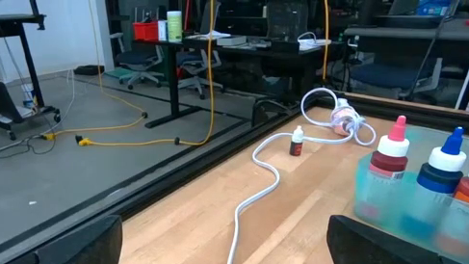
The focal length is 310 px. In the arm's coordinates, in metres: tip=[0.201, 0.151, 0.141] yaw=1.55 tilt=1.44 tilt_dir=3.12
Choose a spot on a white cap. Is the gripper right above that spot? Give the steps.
White cap: at (445, 162)
Spot straight below the gripper: below the image
Error right in the image ≈ 0.229 m
Error up in the image ≈ 0.184 m
Image right, in the arm's axes = (cos(yaw), sin(yaw)) = (cos(1.55), sin(1.55)) = (0.021, 1.000)
Image up, in the arm's axes = (-sin(yaw), cos(yaw)) = (-1.000, 0.021)
Move = error right · image right + error up · image up = 0.229 · (0.021, 1.000) + 0.184 · (-1.000, 0.021) = (-0.179, 0.233) m
Target = tip + move = (0.201, 0.151) + (-0.179, 0.233) = (0.022, 0.384) m
Distance to move = √((-0.179)² + 0.233²) = 0.294 m
Lined up (within 0.02 m)? 0.294 ≥ 0.02, so no
